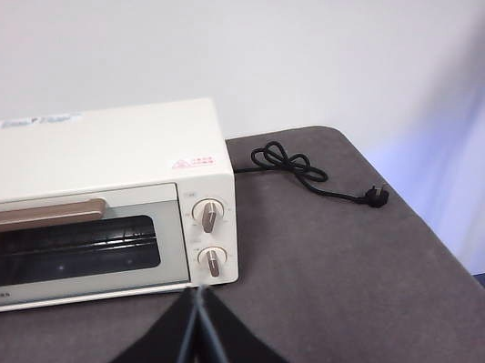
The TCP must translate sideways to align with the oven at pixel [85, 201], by 12 centimetres left.
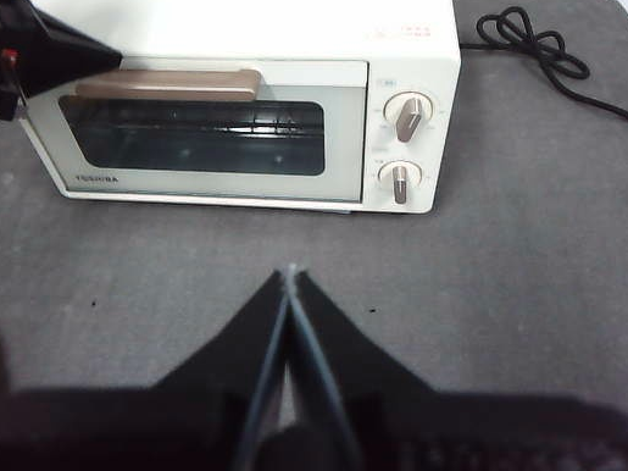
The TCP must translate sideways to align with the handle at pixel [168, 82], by 9 centimetres left.
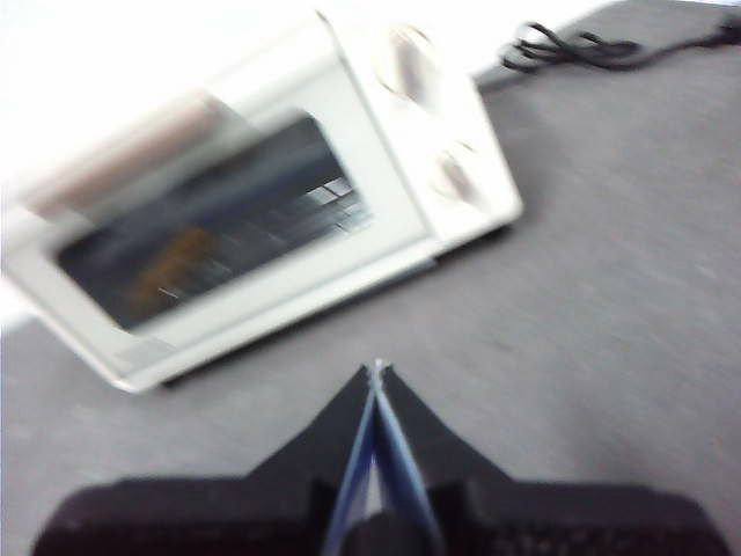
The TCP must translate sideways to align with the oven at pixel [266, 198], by 8 centimetres left.
